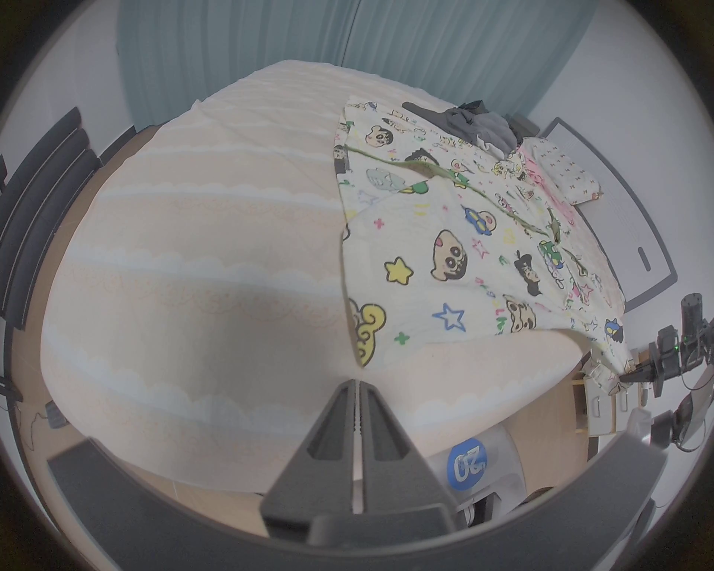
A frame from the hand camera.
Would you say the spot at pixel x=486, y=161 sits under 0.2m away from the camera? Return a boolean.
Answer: False
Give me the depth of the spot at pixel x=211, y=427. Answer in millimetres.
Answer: It's 66mm away.
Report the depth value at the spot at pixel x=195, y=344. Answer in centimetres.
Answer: 8.0cm.
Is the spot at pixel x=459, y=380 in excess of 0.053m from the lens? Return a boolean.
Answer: True
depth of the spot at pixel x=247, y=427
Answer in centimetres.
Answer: I'd say 7.2cm.
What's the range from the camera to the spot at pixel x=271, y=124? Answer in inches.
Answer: About 7.8in.
